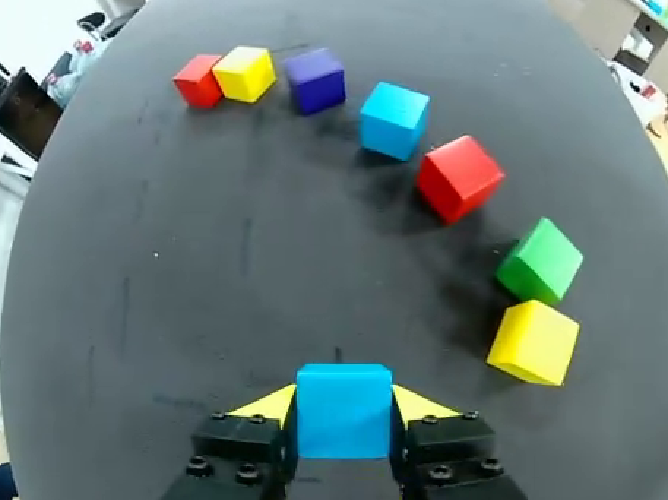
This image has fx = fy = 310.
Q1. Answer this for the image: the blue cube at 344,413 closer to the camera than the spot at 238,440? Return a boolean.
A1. False

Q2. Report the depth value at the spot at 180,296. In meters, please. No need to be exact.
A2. Roughly 0.16 m from the viewpoint.

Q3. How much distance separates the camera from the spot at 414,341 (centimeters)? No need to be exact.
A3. 14 cm, roughly.

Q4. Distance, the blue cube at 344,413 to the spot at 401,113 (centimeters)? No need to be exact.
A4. Just about 14 cm.

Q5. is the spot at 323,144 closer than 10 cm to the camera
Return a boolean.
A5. False

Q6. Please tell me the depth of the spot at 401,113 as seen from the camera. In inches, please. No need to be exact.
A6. Estimated at 6 in.

